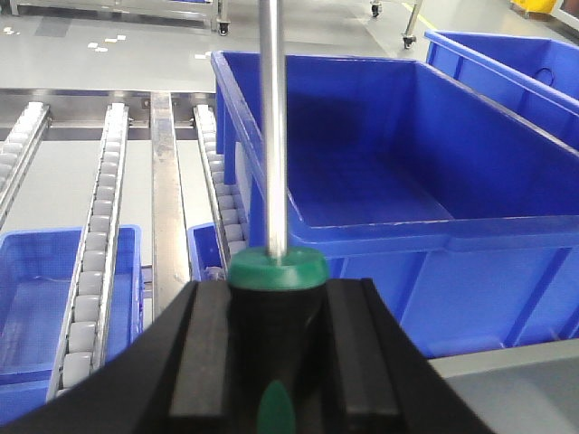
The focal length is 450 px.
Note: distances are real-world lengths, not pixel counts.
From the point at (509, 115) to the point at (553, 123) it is 20.2 centimetres.
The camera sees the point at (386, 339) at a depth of 8.9 centimetres.
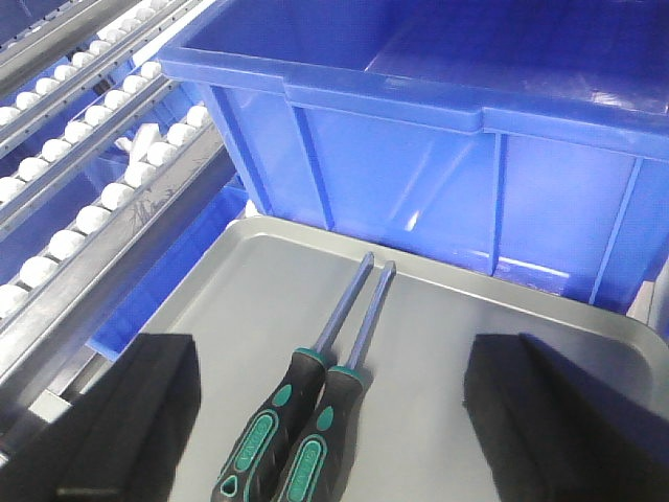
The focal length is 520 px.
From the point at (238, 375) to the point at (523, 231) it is 22.1 centimetres.
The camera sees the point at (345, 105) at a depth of 30.4 centimetres.
